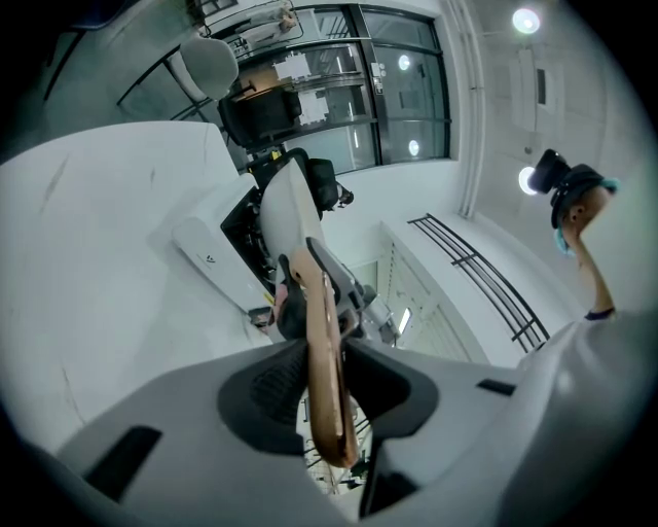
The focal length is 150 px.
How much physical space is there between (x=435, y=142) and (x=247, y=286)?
14.720 ft

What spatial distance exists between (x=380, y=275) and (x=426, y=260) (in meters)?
2.144

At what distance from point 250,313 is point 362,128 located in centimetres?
345.7

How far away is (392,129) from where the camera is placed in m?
2.370

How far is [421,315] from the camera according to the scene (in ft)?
8.385

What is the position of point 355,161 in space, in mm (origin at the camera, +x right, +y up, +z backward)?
(595, 2037, -2735)

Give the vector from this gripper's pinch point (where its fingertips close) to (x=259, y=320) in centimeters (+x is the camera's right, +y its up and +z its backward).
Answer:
(-14.1, -6.3, -18.1)

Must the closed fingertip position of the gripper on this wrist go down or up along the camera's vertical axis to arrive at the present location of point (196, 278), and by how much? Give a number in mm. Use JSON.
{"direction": "up", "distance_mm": 30}

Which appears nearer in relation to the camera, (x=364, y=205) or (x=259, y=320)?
(x=259, y=320)

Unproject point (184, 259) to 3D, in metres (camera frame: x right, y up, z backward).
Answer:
(-0.209, 0.005, -0.184)

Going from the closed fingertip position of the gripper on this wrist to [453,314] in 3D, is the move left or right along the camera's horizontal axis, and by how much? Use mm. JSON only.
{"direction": "right", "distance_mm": 1691}

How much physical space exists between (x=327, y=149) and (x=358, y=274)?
123.41 inches

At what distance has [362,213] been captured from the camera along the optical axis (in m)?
3.176

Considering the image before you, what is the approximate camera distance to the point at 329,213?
10.140ft

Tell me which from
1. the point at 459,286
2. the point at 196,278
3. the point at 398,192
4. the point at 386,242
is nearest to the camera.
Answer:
the point at 196,278

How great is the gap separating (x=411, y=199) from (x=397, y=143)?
1236mm

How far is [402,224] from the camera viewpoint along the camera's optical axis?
310.1 cm

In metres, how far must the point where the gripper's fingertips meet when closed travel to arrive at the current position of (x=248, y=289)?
0.193

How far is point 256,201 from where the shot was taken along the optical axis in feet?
1.004

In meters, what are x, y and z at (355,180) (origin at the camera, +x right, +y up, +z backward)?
(0.572, 1.584, -2.736)

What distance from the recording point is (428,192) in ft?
9.849

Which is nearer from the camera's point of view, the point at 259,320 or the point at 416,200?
the point at 259,320

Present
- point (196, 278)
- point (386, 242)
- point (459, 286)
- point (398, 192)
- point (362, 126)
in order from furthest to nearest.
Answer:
point (386, 242), point (398, 192), point (362, 126), point (459, 286), point (196, 278)

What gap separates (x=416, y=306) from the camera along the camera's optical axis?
9.897 ft

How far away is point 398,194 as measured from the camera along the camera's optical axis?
297.3cm

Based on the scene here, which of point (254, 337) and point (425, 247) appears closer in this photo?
point (254, 337)

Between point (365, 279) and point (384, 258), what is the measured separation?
0.846m
